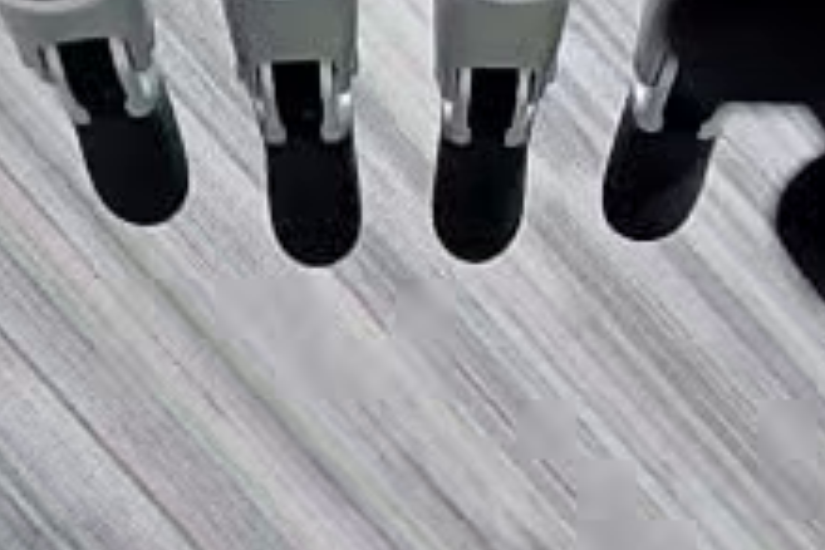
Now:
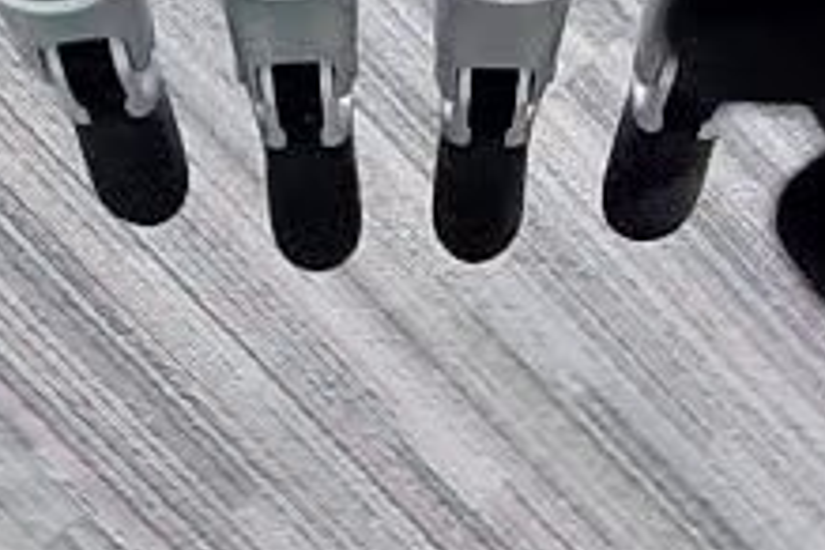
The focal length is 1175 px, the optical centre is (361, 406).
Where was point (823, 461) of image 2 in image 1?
out of view
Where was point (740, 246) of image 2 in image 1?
[695, 388]
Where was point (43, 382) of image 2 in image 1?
out of view
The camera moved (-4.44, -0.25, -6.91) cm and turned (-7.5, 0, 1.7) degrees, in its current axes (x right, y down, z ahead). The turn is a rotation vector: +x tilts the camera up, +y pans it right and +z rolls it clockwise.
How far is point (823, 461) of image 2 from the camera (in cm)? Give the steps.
Match in image 1: out of view, so can't triangulate
Depth by eye ~ 66.4 cm
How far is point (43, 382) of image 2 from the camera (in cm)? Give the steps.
Match in image 1: out of view, so can't triangulate
Depth by eye ~ 57.2 cm
